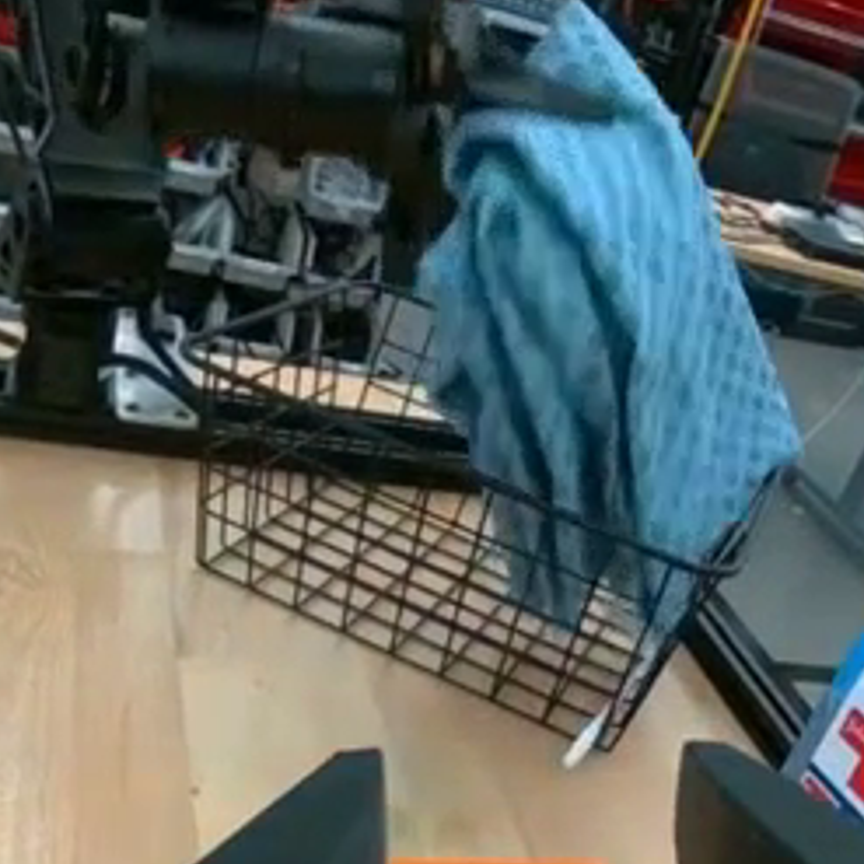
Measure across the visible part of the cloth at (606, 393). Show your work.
True size: about 23.7 cm
Opposite edges: (500, 110), (687, 608)
Size in the image = sqrt((687 - 500)^2 + (608 - 110)^2) = 532 px
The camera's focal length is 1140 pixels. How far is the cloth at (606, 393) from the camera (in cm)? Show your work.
Depth = focal length * true size / size in the image = 1140 * 23.7 / 532 = 50.8 cm
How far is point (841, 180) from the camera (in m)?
3.493
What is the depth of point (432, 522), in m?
0.721
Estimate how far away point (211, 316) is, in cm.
235.8
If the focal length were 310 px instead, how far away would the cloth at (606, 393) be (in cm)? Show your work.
Depth = focal length * true size / size in the image = 310 * 23.7 / 532 = 13.8 cm
